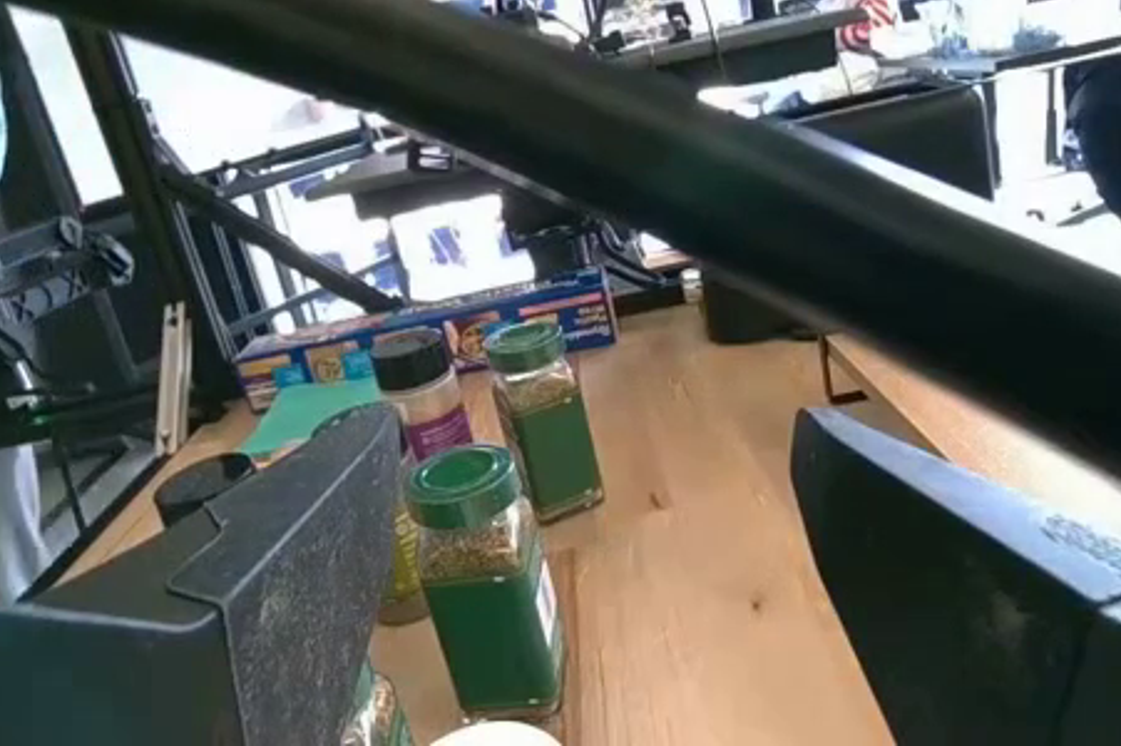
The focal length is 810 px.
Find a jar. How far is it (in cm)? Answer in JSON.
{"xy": [478, 550], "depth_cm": 30.6}
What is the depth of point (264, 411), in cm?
76.7
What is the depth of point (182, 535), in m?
0.07
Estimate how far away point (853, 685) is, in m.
0.31
